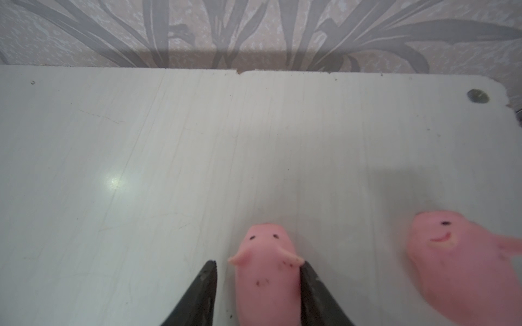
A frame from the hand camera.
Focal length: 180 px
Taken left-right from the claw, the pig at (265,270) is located 6 mm to the right.
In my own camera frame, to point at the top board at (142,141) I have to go up.
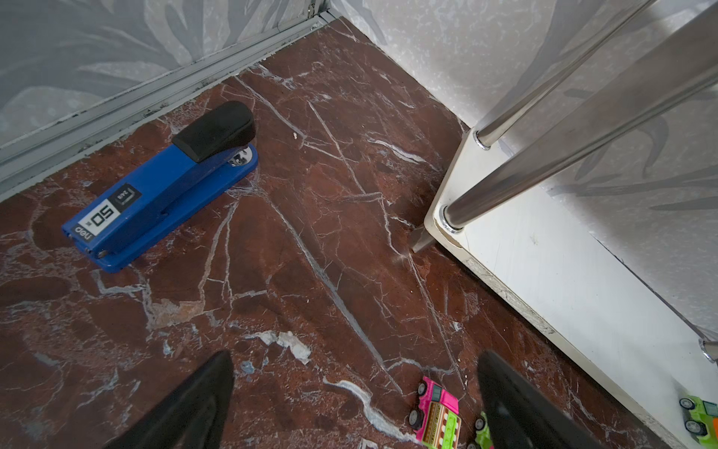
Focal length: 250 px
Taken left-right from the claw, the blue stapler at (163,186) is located 135 mm to the left.
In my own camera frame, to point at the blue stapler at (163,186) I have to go up.
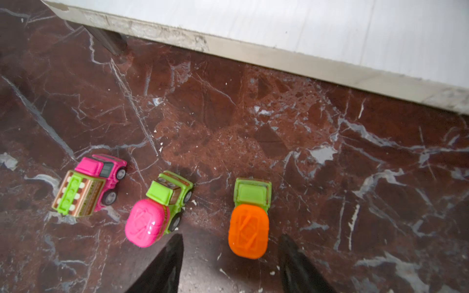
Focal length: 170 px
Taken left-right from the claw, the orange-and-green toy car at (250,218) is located 15 mm to the right.
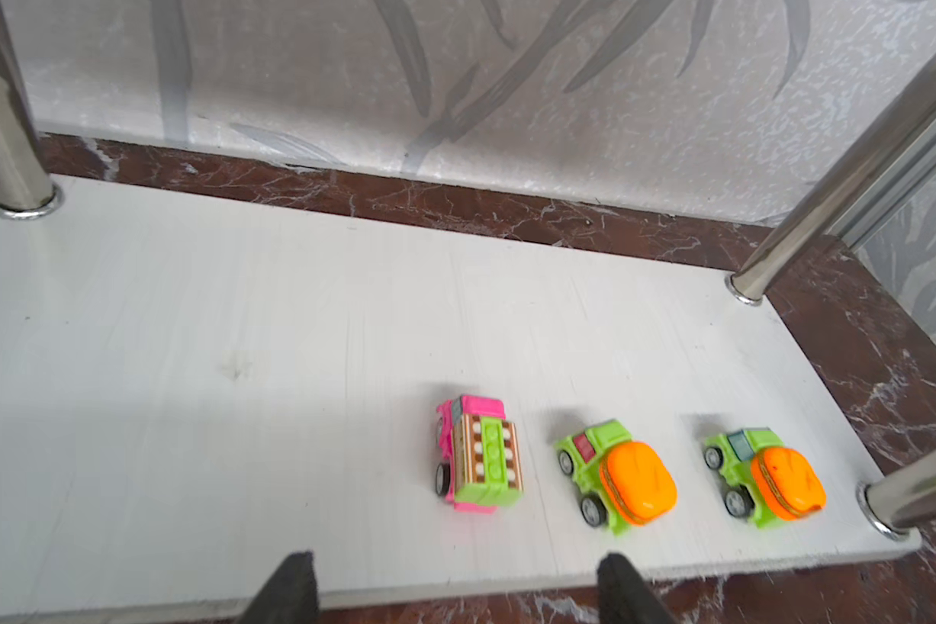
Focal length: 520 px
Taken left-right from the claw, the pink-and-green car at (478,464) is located 8 mm to the right.
